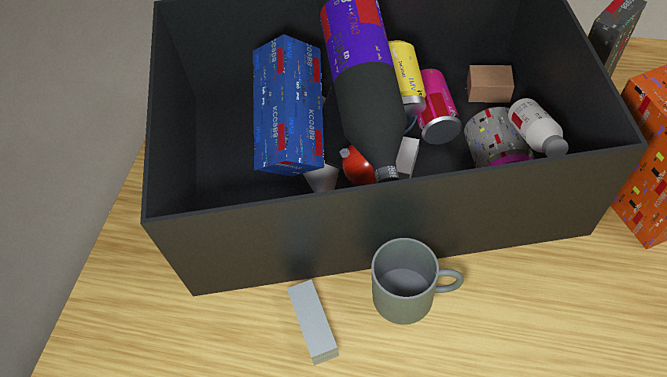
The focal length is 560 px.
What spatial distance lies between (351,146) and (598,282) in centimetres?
40.3

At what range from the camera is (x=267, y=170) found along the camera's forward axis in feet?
2.755

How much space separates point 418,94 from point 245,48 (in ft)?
1.043

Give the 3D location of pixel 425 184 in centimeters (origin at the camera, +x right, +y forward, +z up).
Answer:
(10.9, 66.3, 0.5)

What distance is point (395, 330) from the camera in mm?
786

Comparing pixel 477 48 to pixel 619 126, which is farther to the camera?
pixel 477 48

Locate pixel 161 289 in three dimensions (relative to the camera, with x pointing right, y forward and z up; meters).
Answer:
(-0.258, 0.845, -0.152)

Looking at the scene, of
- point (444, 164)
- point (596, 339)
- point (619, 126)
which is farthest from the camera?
point (444, 164)

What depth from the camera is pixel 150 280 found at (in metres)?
0.854

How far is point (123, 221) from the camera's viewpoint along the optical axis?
915mm

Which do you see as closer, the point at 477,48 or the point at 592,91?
the point at 592,91

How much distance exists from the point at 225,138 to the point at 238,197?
0.129m

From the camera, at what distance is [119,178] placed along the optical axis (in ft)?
6.700

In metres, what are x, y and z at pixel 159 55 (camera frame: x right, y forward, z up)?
(-0.256, 0.829, 0.196)

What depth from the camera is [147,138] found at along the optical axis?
28.34 inches

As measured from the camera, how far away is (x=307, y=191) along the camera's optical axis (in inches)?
36.16

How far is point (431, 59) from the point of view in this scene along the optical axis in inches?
41.19

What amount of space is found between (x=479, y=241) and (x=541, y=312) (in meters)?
0.128

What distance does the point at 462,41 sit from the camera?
101.9 cm

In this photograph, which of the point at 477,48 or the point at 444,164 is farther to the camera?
the point at 477,48

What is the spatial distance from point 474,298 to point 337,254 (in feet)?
0.676

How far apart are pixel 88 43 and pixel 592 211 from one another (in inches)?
90.42

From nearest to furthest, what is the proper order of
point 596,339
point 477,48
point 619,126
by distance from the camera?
point 619,126
point 596,339
point 477,48
